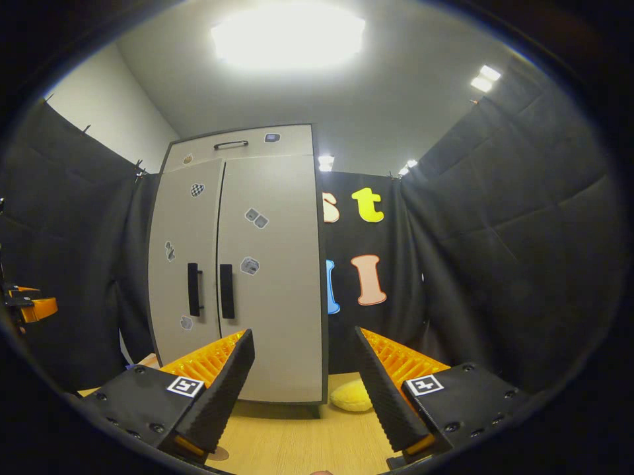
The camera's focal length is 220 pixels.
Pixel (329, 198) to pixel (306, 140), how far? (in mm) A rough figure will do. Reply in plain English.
That's roughly 594 millimetres.
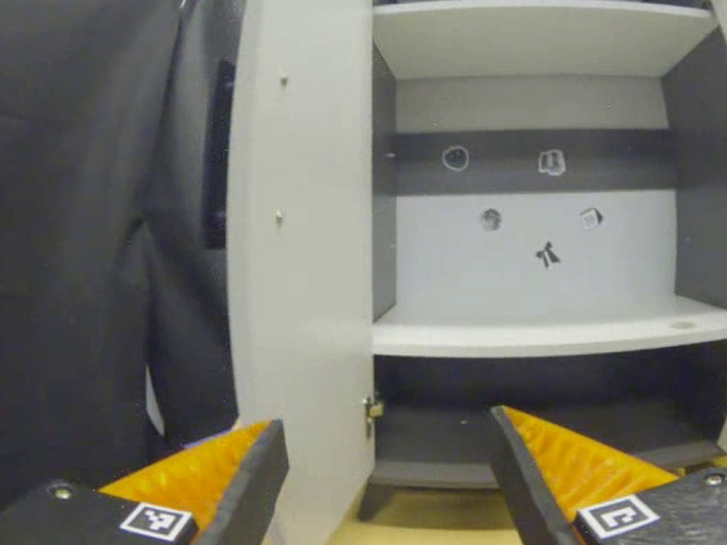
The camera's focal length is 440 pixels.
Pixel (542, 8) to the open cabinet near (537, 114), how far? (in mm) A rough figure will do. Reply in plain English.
That's roughly 275 millimetres.
